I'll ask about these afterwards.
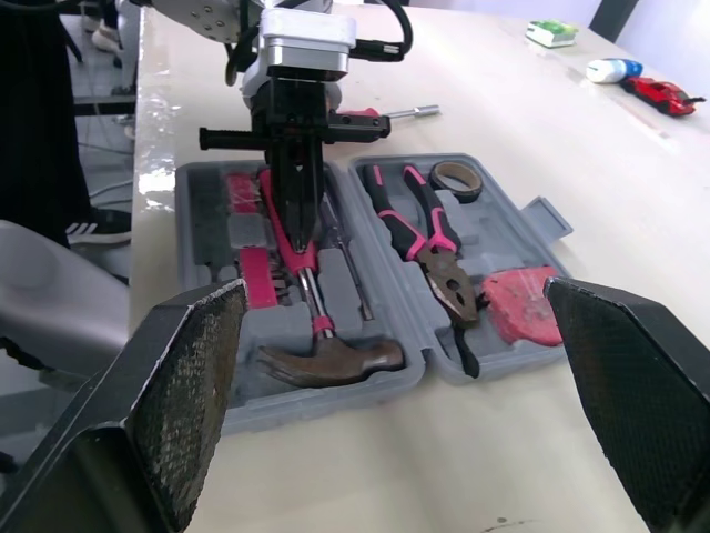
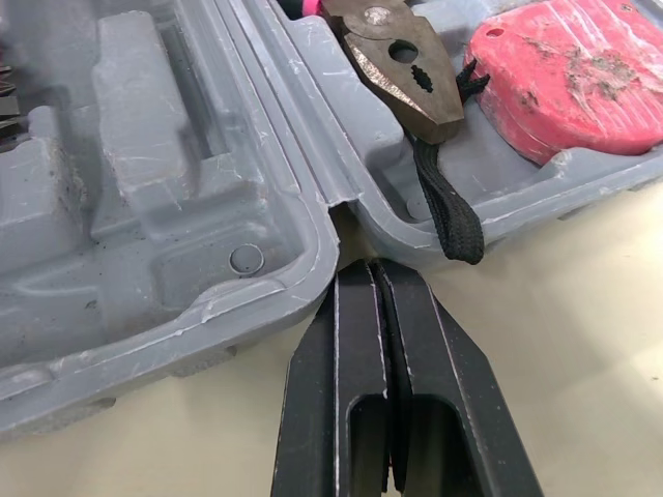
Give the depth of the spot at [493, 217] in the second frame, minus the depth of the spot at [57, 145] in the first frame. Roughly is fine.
-0.77m
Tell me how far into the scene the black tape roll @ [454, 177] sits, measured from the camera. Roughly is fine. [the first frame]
0.36m
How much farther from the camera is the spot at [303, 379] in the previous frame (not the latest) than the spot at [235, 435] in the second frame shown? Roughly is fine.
0.13m
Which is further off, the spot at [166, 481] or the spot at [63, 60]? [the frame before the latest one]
the spot at [63, 60]
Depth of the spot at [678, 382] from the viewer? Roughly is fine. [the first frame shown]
0.06m
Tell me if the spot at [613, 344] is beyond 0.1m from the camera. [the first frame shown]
nope
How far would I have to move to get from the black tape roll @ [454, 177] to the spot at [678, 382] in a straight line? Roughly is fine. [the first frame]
0.32m
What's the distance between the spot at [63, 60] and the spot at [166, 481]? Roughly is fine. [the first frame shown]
0.97m
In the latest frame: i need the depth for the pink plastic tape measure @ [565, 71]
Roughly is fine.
0.11m
